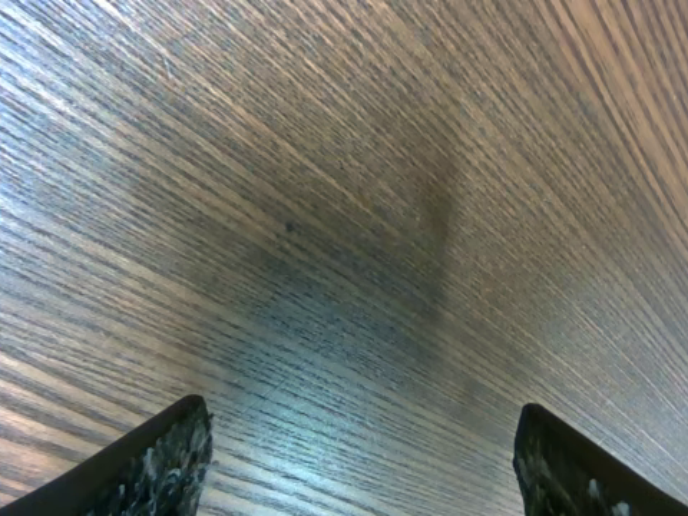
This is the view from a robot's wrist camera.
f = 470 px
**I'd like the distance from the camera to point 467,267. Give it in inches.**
5 inches

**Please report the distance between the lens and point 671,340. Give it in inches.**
6 inches

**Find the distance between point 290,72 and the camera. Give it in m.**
0.09 metres

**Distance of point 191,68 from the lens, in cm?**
8 centimetres

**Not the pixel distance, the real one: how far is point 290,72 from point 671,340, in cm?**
15 centimetres

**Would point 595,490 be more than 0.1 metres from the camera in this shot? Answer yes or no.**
No

